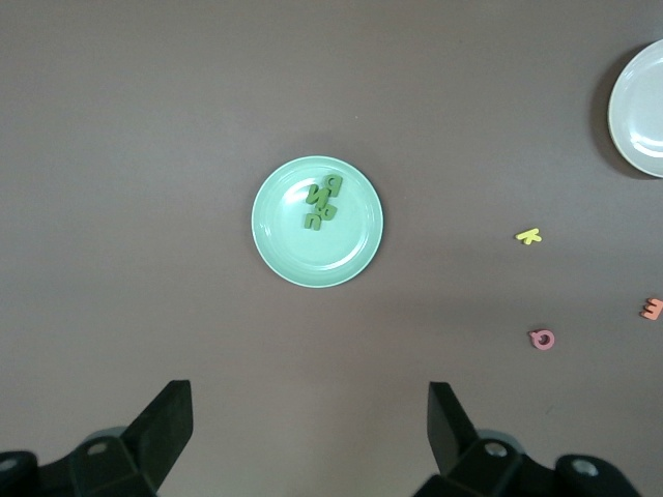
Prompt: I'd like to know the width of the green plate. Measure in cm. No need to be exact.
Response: Around 20 centimetres.

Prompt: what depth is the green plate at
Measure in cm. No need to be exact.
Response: Around 64 centimetres.

